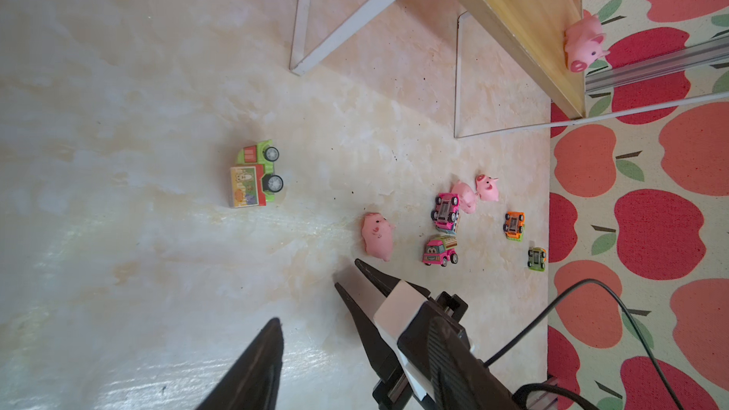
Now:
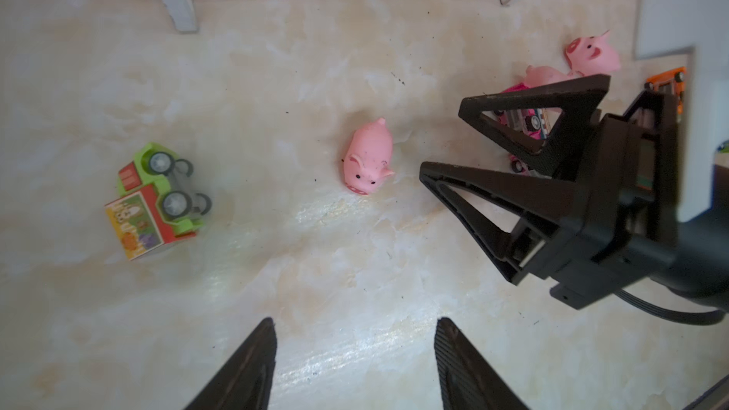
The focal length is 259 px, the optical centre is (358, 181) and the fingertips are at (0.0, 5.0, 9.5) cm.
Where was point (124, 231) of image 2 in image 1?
[238, 188]
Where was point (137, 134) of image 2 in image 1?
[243, 123]
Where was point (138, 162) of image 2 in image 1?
[260, 148]
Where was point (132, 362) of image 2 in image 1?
[186, 279]
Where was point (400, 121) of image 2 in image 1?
[388, 182]
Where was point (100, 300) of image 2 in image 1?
[182, 226]
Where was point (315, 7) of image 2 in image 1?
[365, 93]
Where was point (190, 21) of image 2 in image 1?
[304, 71]
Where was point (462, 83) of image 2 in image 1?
[424, 173]
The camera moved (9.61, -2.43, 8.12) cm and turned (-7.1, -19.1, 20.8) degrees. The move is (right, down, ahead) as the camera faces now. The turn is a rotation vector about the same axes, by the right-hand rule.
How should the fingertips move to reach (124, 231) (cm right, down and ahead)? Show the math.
In image 1: (238, 188)
Lens distortion: small
Corrected for the turn = (238, 188) rotated by (7.1, 19.1, -20.8) degrees = (334, 181)
Parallax in x = 334 - 124 = 210 px
Pixels from centre = 334 - 358 = -24 px
Depth = (focal length * move right - pixels from centre * move ahead) / parallax = (259 * 9.61 - (-24) * 8.12) / 210 = (2488.99 - (-194.88)) / 210 = 2683.87 / 210 = 12.8 cm
Right of the camera ~ -11.6 cm
Down from the camera ~ 2.3 cm
From the fingertips = (right, down, depth) - fingertips = (-11.6, 2.3, 12.8) - (0.0, 5.0, 9.5) = (-11.6, -2.7, 3.3) cm
Between the fingers? no
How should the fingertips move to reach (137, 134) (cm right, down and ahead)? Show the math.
In image 1: (243, 123)
Lens distortion: small
Corrected for the turn = (243, 123) rotated by (7.1, 19.1, -20.8) degrees = (316, 123)
Parallax in x = 316 - 137 = 179 px
Pixels from centre = 316 - 358 = -42 px
Depth = (focal length * move right - pixels from centre * move ahead) / parallax = (259 * 9.61 - (-42) * 8.12) / 179 = (2488.99 - (-341.04)) / 179 = 2830.03 / 179 = 15.8 cm
Right of the camera ~ -13.4 cm
Down from the camera ~ -2.7 cm
From the fingertips = (right, down, depth) - fingertips = (-13.4, -2.7, 15.8) - (0.0, 5.0, 9.5) = (-13.4, -7.7, 6.3) cm
Between the fingers? no
